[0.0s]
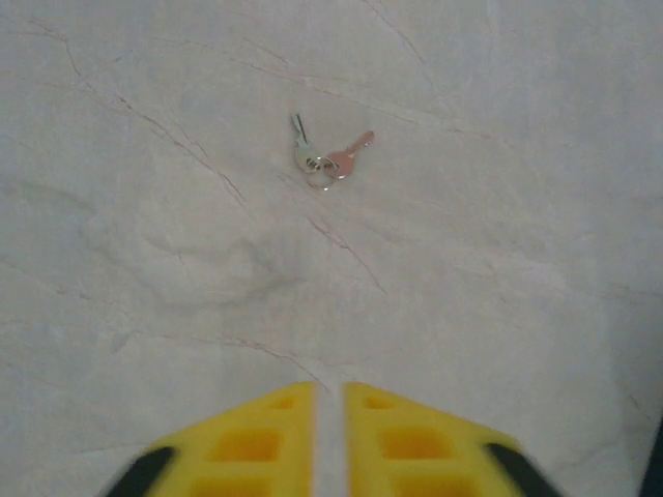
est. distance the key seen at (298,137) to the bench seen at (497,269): 11.8 centimeters
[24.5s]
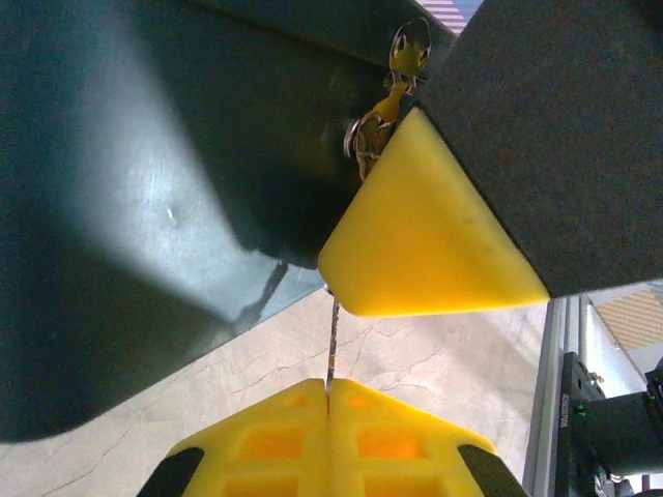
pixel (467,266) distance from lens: 6.4 centimeters
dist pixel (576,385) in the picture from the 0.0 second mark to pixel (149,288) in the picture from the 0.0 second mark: 21.8 centimeters
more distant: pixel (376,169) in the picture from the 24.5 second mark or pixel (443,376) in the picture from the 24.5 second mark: Pixel (443,376) in the picture from the 24.5 second mark
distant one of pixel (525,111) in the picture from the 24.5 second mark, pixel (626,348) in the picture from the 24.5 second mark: Pixel (626,348) in the picture from the 24.5 second mark
